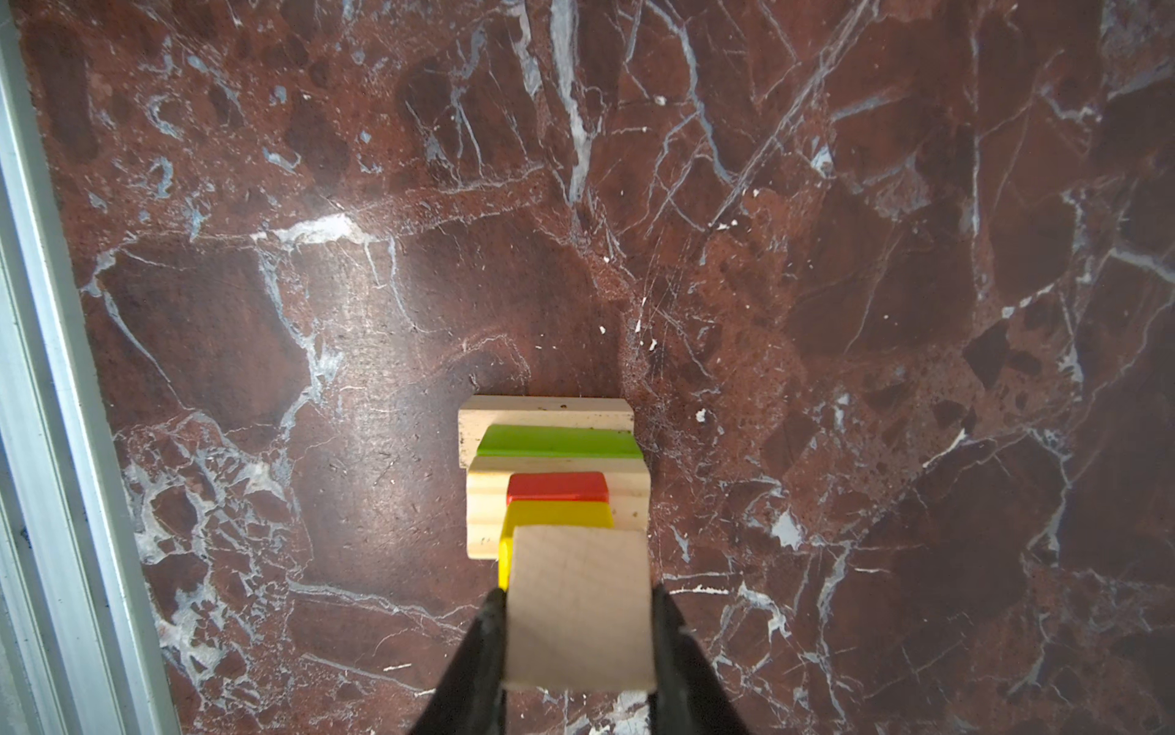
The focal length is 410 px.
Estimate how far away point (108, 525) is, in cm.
20.6
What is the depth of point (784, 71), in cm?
18.5
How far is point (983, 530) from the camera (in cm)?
22.6
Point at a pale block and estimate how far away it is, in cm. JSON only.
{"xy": [581, 588], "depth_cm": 8.6}
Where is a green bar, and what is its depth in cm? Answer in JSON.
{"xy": [508, 440], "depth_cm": 15.9}
